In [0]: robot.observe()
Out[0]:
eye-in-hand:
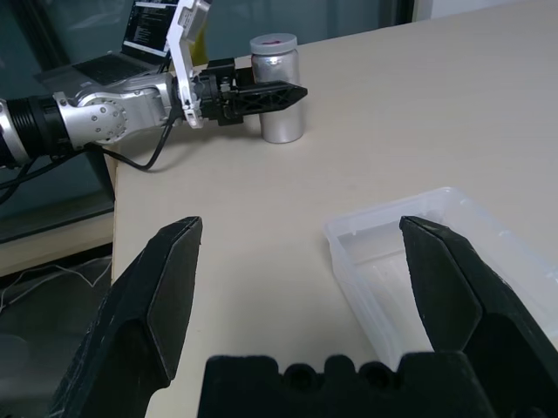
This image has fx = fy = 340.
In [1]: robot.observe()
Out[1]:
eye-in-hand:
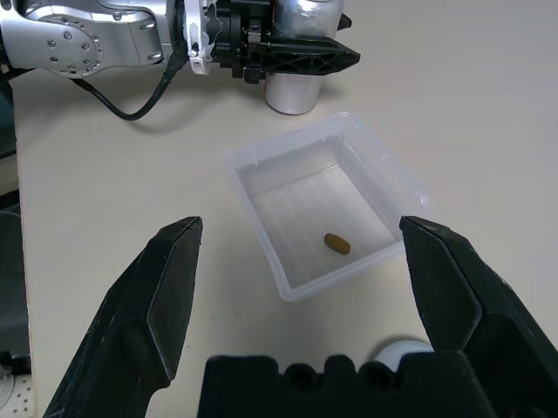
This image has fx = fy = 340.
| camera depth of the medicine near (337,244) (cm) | 22 |
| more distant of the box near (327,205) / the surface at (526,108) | surface at (526,108) |
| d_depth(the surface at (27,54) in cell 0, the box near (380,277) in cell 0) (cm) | 73 |
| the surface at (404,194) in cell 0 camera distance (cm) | 31 |
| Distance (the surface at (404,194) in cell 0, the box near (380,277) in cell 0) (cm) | 11 |
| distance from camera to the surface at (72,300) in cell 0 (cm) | 116 |
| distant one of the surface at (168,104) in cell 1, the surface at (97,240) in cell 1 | surface at (168,104) in cell 1 |
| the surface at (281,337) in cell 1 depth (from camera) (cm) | 20 |
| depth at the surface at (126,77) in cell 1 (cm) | 36 |
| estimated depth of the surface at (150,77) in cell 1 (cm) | 36 |
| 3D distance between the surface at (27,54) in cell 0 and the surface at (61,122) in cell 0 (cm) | 88 |
